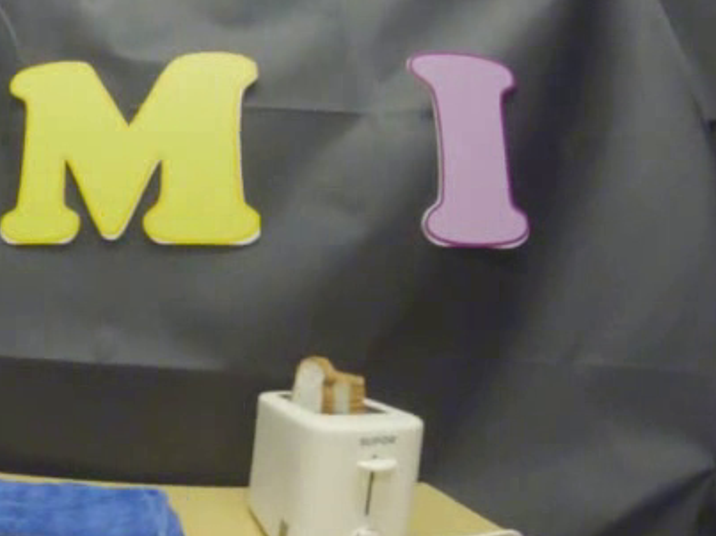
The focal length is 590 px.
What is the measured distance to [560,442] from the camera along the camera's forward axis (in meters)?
0.753

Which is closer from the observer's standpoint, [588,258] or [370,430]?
[370,430]

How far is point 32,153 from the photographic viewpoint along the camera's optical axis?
717 mm

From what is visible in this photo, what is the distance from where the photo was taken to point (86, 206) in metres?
0.720

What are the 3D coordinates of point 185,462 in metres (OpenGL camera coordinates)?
(-0.216, -0.288, -0.705)

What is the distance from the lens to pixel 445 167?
2.534 ft

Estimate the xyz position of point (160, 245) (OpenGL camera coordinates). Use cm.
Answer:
(-25.0, 3.6, -72.8)

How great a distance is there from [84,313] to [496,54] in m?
0.720

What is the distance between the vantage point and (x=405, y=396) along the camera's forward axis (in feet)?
2.458

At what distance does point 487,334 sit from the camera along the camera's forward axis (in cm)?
76.4

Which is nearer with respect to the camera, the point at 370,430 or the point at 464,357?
the point at 370,430

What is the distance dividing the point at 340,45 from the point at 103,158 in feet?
1.254

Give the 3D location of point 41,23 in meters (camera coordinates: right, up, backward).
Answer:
(-0.433, 0.458, -0.753)

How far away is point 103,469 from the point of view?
0.682 m

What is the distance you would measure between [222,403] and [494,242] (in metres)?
0.428

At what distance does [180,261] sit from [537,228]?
18.85 inches

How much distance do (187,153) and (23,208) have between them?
0.241 m

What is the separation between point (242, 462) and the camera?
721 millimetres

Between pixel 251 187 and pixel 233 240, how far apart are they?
8.4cm

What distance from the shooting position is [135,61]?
0.759 meters

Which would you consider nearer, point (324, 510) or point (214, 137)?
point (324, 510)
